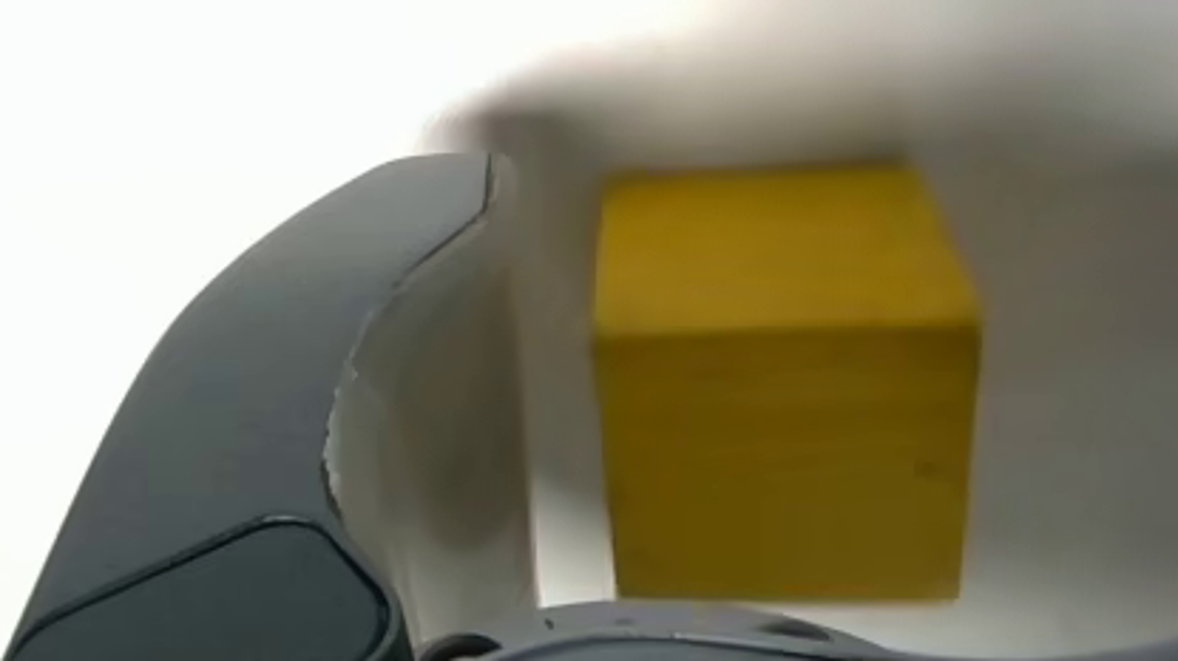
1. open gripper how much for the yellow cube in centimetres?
I'd estimate 4.0 cm.
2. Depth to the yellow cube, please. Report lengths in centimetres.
Roughly 11.7 cm.
